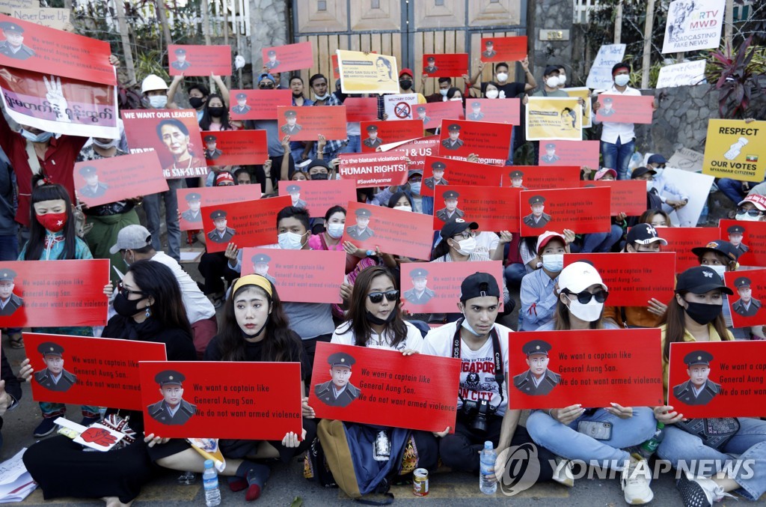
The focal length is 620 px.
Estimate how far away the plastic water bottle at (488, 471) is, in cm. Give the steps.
Edges: (488, 440), (488, 494)
Real span ≈ 30.8 cm
Span in pixels = 494 - 440 = 54 px
Distance from the camera = focal length × real span / span in pixels = 620 × 30.8 / 54 = 353.6 cm
